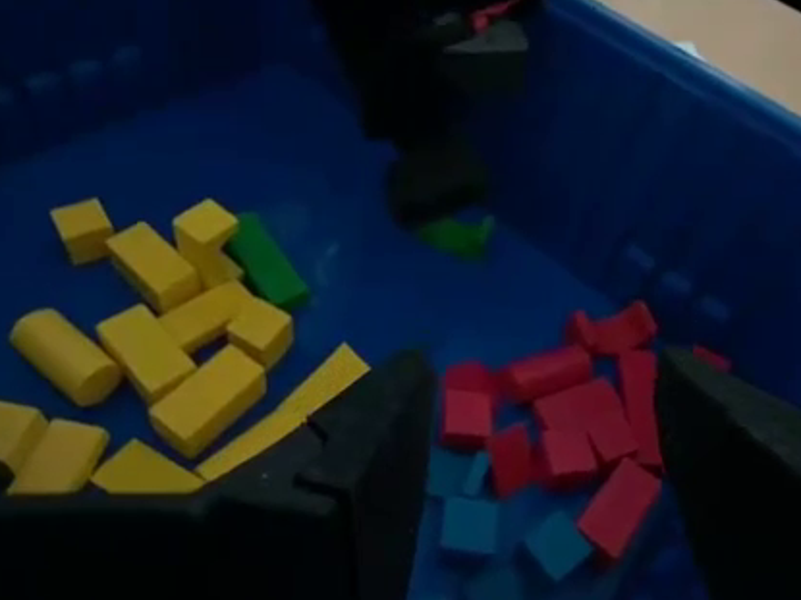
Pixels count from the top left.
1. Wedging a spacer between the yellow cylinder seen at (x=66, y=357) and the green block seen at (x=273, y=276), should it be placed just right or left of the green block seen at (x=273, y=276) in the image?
left
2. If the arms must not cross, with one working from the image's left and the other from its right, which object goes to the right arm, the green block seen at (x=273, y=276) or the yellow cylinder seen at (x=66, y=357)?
the green block
